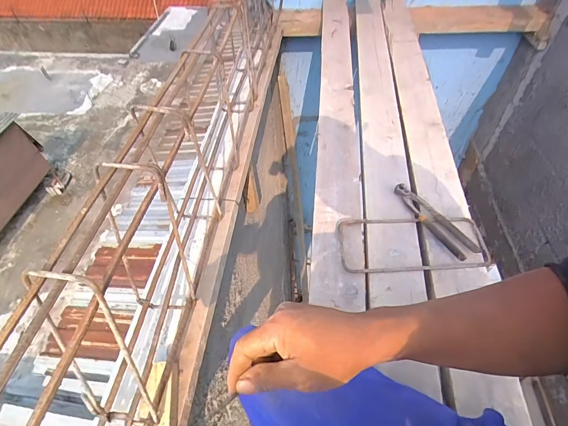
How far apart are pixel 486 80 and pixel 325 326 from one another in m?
2.182

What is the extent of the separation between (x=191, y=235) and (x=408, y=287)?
1.595ft

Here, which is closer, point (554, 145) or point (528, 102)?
point (554, 145)

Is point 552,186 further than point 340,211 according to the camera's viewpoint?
Yes

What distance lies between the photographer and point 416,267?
0.676 meters

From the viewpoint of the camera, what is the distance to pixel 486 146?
202.3 cm

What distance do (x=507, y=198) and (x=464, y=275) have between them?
54.66 inches

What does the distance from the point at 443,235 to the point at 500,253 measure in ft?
4.746

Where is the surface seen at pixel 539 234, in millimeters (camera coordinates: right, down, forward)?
(1169, 100, 1541)

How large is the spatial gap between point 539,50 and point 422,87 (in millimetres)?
995

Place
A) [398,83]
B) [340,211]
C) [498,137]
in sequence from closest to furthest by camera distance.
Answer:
[340,211]
[398,83]
[498,137]

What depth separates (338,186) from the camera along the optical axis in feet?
2.742

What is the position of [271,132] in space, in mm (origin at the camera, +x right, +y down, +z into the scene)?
(-63, -398, 1658)

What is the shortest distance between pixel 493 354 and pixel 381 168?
603 millimetres

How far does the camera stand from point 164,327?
66.6 centimetres

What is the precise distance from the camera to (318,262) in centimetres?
70.3

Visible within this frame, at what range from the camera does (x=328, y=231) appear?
0.752 meters

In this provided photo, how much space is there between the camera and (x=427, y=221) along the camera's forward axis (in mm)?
735

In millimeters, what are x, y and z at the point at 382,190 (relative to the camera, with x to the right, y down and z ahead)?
(239, -54, 816)

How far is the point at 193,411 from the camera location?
2.602ft

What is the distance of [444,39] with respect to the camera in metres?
1.545

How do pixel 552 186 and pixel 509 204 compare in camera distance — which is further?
pixel 509 204

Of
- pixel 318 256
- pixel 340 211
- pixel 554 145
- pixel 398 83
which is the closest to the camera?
pixel 318 256
